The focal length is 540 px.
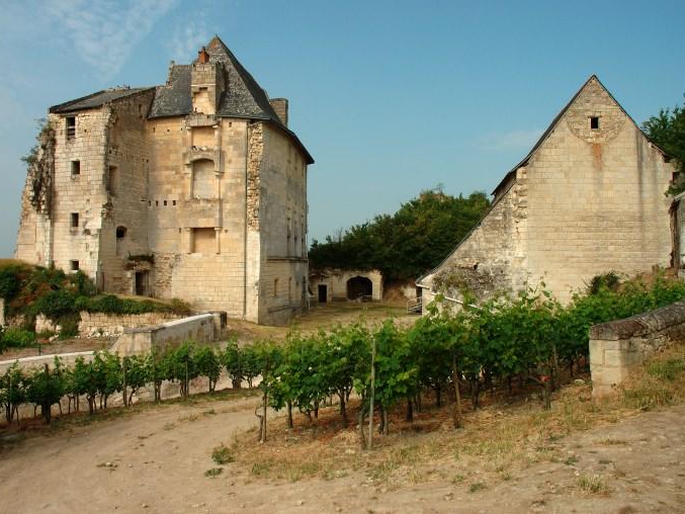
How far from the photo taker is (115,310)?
21731 millimetres

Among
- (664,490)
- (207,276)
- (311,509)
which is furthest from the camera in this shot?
(207,276)

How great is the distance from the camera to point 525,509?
4.60m

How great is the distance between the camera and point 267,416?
36.2 ft

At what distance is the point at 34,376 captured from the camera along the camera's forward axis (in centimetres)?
1174

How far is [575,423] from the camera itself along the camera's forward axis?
6.72 meters

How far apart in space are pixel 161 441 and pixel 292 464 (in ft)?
11.2

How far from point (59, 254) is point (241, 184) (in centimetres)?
870

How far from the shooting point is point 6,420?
1187 cm

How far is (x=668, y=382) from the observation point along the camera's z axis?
281 inches

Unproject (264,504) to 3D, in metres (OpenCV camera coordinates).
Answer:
(-0.85, 2.69, 5.89)

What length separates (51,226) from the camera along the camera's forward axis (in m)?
24.2

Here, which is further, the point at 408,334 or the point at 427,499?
the point at 408,334

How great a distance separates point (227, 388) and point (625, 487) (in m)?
12.1

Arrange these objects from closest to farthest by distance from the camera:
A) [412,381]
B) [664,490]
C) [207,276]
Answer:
1. [664,490]
2. [412,381]
3. [207,276]

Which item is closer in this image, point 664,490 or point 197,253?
point 664,490

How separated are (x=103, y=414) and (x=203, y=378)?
3.52 meters

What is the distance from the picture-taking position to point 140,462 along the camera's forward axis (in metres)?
8.29

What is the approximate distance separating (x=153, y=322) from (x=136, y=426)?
11426 mm

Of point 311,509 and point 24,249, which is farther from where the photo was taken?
point 24,249

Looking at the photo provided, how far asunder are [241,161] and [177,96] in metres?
4.88

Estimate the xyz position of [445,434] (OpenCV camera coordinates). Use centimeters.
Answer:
(146, 252, 771)

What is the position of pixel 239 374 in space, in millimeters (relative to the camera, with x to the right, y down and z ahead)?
(-2806, 3203, 14683)
